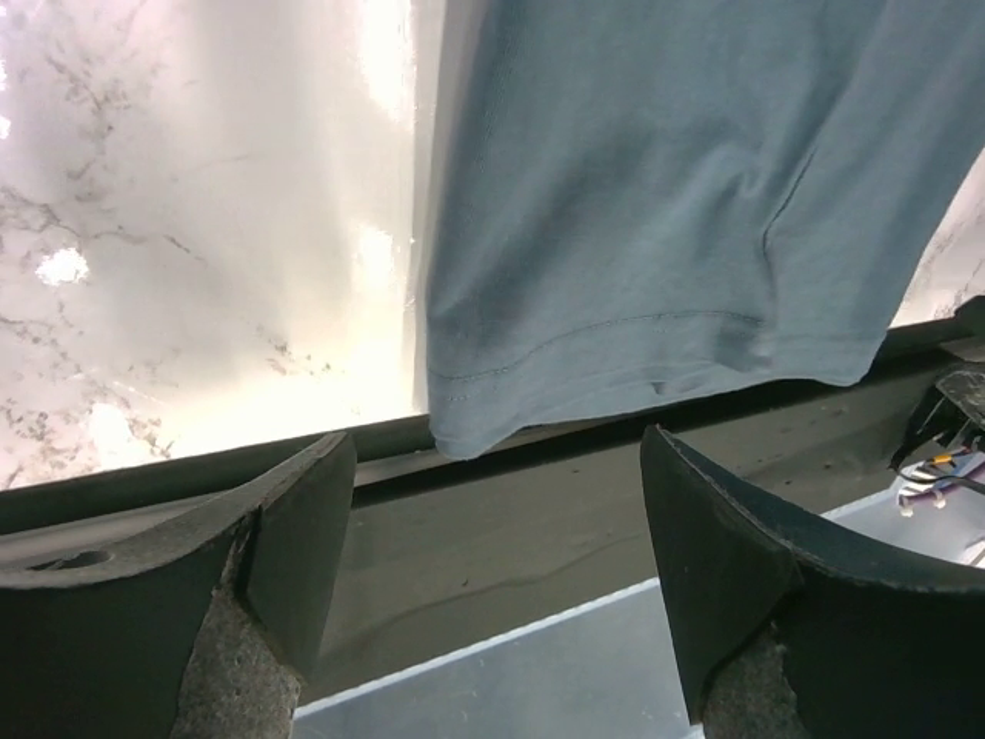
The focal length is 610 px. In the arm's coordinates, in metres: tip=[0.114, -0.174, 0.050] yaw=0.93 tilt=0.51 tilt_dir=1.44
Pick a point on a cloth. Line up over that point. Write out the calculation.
Cloth: pixel (699, 191)
Spot straight below the gripper: (439, 369)
Offset right in the picture ≈ 0.094 m
Offset up in the picture ≈ 0.036 m
Picture right, in the arm's axes = (cos(yaw), sin(yaw)) = (cos(0.93), sin(0.93)) = (0.598, 0.802)
Picture up, in the arm's axes = (-sin(yaw), cos(yaw)) = (-0.802, 0.598)
Move = offset right × picture right + offset up × picture up = 0.094 × (0.598, 0.802) + 0.036 × (-0.802, 0.598) = (0.027, 0.097) m
Goal = tip + move = (0.114, -0.174) + (0.027, 0.097) = (0.141, -0.077) m
Length of the move = √(0.027² + 0.097²) = 0.101 m
Lined up to begin with (within 0.02 m)? 0.101 ≥ 0.02, so no
